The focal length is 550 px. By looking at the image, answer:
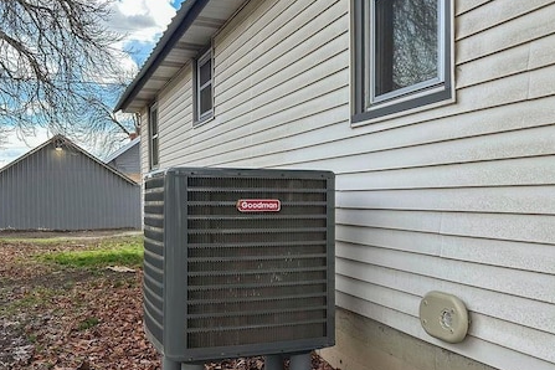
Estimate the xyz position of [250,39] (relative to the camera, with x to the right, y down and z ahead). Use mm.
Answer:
(-318, -1677, 6386)

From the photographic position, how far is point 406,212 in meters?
3.42

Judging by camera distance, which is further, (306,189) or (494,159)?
(306,189)

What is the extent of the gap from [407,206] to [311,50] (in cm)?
195

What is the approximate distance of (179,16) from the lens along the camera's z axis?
23.0 ft

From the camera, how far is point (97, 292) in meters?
7.67

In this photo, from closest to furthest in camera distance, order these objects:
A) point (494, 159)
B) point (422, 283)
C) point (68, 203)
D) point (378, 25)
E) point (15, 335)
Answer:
1. point (494, 159)
2. point (422, 283)
3. point (378, 25)
4. point (15, 335)
5. point (68, 203)

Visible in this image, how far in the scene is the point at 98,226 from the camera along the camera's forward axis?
26.5m

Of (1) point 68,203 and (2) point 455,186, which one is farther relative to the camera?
(1) point 68,203

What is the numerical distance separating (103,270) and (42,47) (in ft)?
20.3

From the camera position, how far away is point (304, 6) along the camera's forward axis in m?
4.94

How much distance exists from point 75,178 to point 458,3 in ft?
84.4

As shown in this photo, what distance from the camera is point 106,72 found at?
13774mm

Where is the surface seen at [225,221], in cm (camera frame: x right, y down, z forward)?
(-30, 21, 315)

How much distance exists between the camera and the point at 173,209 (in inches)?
120

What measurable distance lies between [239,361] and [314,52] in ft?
8.85

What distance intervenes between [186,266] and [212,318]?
1.14 ft

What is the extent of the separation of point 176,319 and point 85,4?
39.6 feet

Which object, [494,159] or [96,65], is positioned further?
[96,65]

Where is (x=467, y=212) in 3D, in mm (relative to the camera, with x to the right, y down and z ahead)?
(1007, 150, 2918)

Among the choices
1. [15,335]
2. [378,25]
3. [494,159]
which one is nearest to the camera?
[494,159]

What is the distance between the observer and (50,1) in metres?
12.9

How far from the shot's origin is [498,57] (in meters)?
2.73
